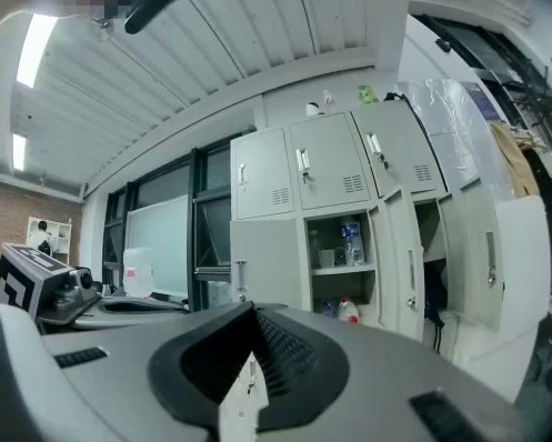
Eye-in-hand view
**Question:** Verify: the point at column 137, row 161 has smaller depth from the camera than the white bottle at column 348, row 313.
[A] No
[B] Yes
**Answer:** [A] No

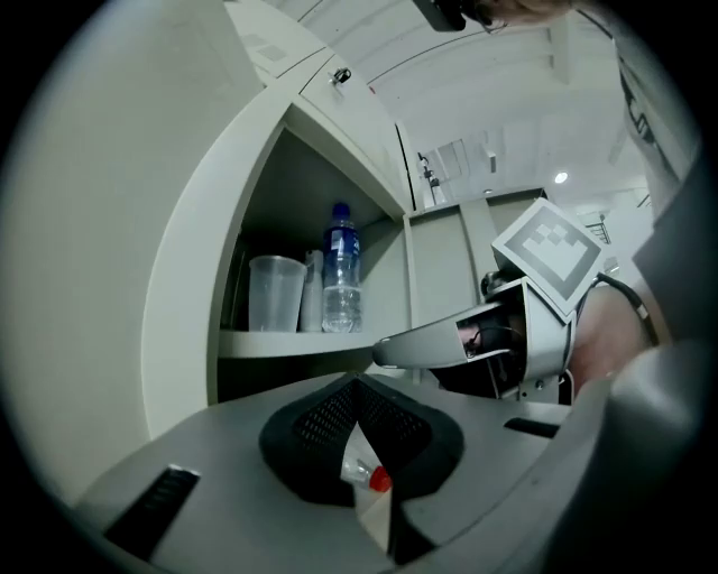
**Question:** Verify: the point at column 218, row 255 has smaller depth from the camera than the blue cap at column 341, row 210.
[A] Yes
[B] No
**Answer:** [A] Yes

